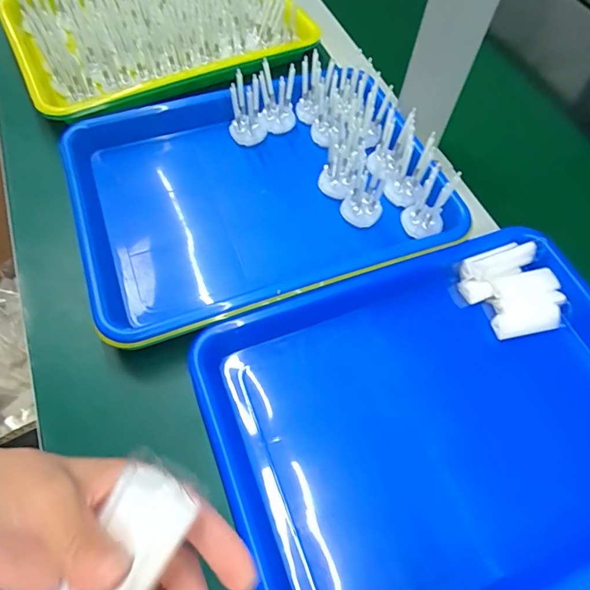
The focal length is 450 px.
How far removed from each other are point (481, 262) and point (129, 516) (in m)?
0.328

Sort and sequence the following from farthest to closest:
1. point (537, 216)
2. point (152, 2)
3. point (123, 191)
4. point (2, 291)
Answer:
point (537, 216) → point (2, 291) → point (152, 2) → point (123, 191)

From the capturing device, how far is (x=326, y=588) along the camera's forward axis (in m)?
0.284

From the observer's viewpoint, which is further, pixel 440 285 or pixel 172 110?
pixel 172 110

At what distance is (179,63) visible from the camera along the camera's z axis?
52.2 centimetres

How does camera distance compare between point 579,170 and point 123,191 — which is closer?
point 123,191

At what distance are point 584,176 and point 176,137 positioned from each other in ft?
2.262

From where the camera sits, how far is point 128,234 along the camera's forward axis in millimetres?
397

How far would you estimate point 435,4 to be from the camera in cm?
37.2

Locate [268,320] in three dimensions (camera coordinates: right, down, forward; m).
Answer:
(-0.021, 0.020, 0.355)

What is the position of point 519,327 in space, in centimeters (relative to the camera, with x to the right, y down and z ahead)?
(18.8, 2.7, 37.3)

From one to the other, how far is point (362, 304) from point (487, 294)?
0.361ft

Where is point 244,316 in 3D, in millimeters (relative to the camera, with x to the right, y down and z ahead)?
(-40, 17, 349)

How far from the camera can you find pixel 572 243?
0.833 metres

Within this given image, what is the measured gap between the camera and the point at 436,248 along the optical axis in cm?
38.8

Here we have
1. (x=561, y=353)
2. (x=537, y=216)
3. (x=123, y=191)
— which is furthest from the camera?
(x=537, y=216)

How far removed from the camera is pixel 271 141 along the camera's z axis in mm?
475

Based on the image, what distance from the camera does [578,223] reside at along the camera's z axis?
0.809 meters

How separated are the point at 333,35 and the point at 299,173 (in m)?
0.883

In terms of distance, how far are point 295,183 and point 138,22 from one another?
0.297 meters

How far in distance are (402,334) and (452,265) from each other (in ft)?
0.250

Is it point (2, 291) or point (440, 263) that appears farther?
point (2, 291)

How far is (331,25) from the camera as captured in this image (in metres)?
1.136
